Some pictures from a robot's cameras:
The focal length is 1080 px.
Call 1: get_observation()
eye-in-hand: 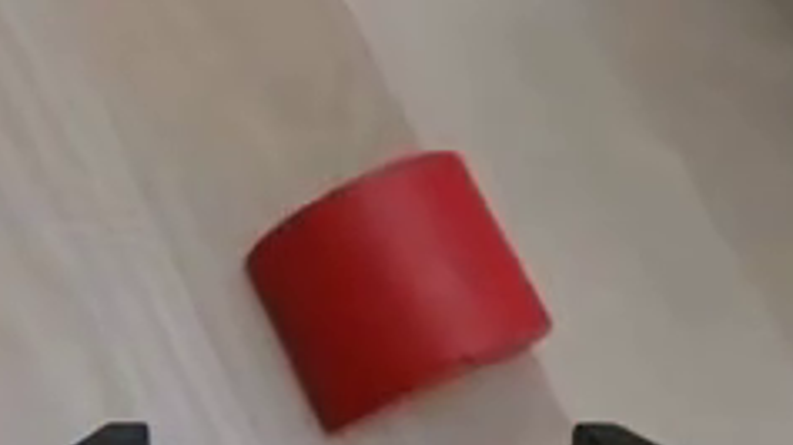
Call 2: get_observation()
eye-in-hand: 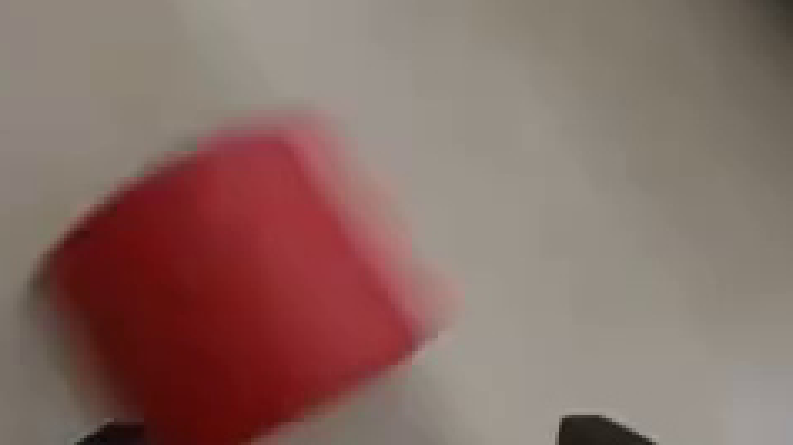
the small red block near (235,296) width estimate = 3.6 cm
